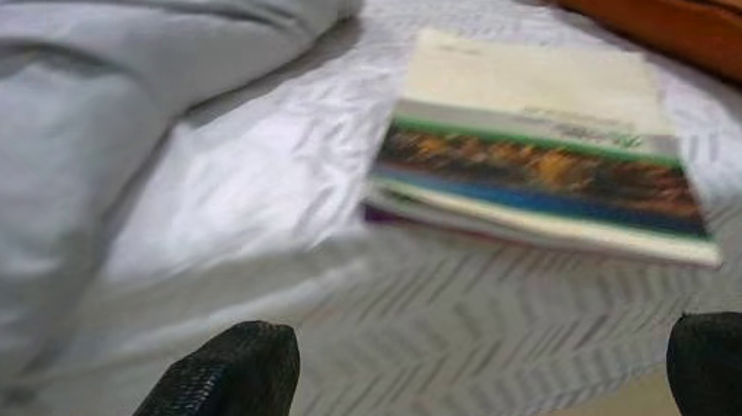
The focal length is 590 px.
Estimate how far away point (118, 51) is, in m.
0.312
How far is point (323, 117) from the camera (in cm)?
40.5
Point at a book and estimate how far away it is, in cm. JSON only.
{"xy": [515, 143], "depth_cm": 39.5}
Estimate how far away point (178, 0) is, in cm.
38.4
